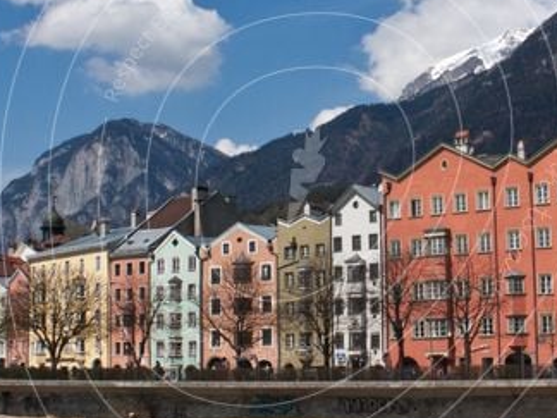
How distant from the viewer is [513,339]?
67153mm

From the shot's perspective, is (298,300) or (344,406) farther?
(298,300)

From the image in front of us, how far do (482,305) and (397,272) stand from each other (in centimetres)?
582

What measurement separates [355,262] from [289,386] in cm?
1583

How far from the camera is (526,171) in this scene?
67199 millimetres

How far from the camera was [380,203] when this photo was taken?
244 ft

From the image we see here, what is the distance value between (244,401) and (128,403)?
725 cm

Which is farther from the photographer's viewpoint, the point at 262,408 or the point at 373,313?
the point at 373,313

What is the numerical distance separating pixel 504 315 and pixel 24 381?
27961 millimetres

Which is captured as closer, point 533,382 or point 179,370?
point 533,382

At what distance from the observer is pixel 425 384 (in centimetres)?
5695

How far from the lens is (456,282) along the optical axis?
68133mm

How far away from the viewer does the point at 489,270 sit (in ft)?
223

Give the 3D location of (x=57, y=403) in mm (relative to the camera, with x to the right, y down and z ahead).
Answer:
(-12323, 10851, 68761)

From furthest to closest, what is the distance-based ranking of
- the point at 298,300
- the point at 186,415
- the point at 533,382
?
the point at 298,300 → the point at 186,415 → the point at 533,382

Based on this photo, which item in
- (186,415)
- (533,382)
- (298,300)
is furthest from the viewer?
(298,300)

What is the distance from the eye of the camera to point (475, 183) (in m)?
69.8

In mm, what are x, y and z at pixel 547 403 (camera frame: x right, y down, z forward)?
(11559, 8348, 52474)

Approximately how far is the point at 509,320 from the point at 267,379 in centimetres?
1393

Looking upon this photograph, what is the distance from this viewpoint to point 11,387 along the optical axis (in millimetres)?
71272

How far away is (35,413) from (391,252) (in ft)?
74.2

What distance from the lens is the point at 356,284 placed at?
74.5 m

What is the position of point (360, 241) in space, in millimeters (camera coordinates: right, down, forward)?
(5033, 2017, 75578)
